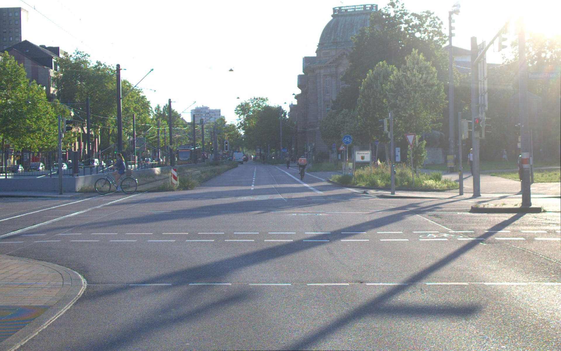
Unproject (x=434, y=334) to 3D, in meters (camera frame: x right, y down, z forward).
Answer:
(1.35, 1.40, 8.71)

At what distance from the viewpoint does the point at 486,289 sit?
38.6ft

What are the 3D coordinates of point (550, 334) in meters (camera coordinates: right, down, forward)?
(2.36, 1.40, 8.71)

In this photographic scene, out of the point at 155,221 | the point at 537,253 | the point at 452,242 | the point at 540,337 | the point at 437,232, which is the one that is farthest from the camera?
the point at 155,221

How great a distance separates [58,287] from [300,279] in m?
2.97

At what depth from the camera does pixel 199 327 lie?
30.0 feet

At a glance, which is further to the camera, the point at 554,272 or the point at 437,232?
the point at 437,232

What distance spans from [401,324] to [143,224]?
14.0m

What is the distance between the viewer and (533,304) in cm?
1039

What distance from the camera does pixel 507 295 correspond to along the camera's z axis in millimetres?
11183

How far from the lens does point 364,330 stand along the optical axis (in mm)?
8902

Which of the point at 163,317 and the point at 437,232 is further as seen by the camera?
the point at 437,232

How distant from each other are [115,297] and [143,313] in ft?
4.00

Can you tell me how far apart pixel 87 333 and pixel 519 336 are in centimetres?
373

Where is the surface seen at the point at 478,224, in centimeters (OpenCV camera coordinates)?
(445, 117, 2226)

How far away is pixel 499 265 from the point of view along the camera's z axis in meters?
14.1

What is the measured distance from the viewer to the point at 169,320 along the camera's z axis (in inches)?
375

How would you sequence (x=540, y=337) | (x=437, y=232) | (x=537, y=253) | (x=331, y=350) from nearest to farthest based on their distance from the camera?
(x=331, y=350) < (x=540, y=337) < (x=537, y=253) < (x=437, y=232)

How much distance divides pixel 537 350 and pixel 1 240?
1334 centimetres

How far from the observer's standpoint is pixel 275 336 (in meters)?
8.59

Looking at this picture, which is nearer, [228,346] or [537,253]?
[228,346]

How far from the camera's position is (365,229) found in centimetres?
2100

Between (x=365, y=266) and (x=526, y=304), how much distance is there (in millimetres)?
3771
